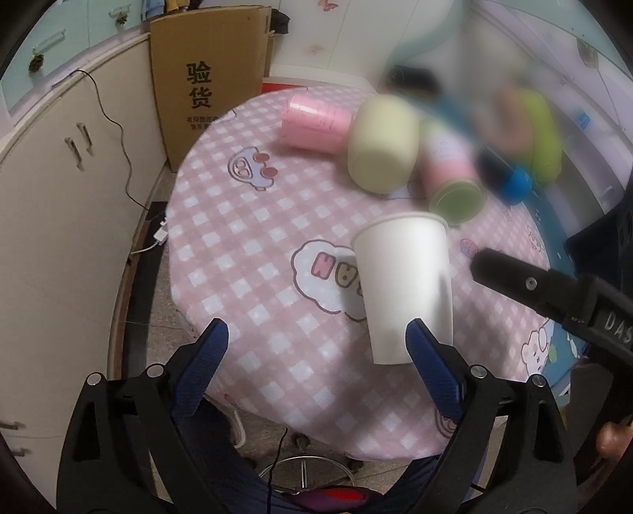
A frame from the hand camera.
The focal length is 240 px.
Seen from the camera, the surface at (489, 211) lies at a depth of 29.2 centimetres.
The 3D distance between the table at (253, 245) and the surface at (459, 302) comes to 19.6 centimetres.
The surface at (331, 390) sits 14.6 centimetres from the camera.
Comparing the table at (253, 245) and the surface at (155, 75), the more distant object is the surface at (155, 75).
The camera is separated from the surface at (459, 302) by 20.3 centimetres.
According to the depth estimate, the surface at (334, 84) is 116.1 centimetres from the camera.
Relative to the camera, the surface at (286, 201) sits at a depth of 22.0 centimetres.
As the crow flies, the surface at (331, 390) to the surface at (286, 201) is 16.4 centimetres.
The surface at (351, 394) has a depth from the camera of 14.7 centimetres.
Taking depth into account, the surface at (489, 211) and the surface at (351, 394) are 32.0 centimetres apart.
